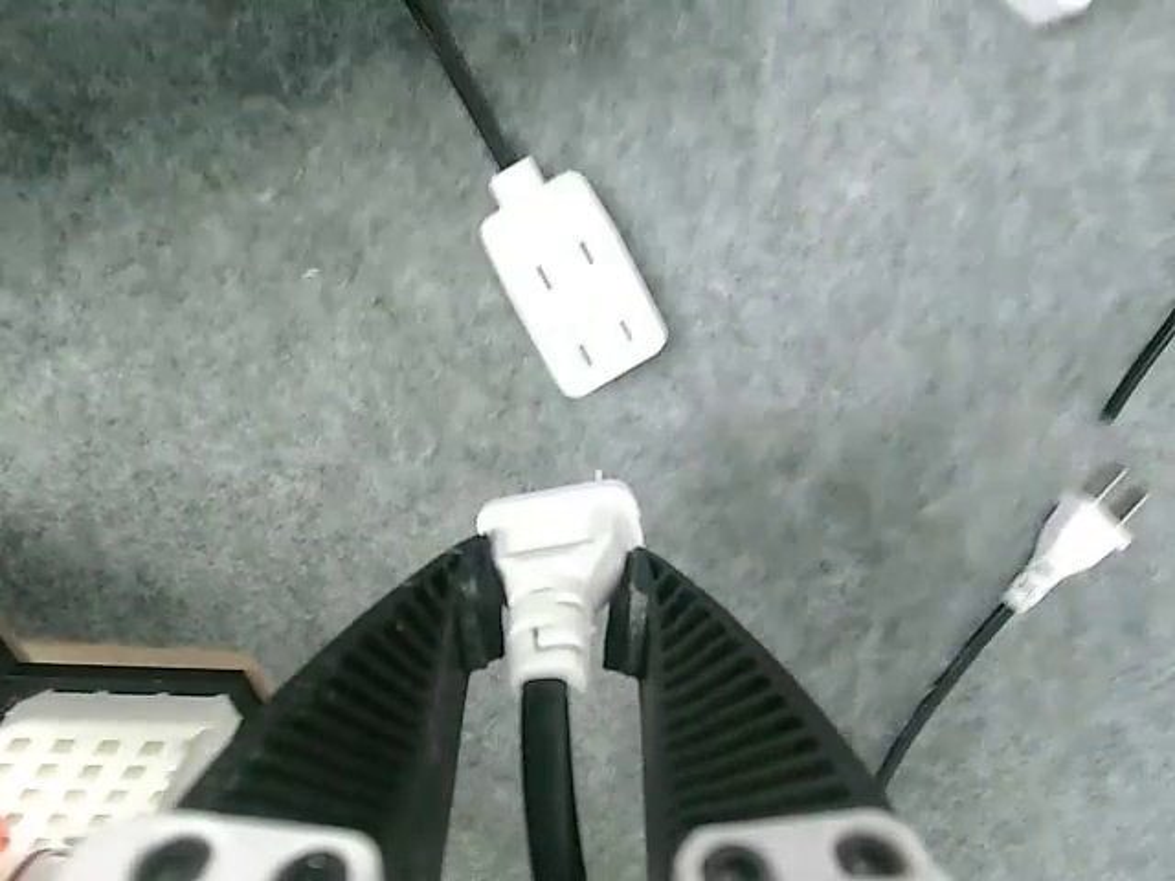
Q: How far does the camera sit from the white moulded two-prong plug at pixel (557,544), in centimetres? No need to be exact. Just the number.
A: 13
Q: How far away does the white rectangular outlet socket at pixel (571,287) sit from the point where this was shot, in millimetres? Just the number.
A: 217
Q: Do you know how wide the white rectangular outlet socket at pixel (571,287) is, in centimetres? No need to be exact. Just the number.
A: 3
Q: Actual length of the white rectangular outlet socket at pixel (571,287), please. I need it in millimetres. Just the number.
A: 62
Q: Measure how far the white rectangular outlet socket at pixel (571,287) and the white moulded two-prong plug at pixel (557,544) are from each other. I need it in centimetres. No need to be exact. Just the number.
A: 10
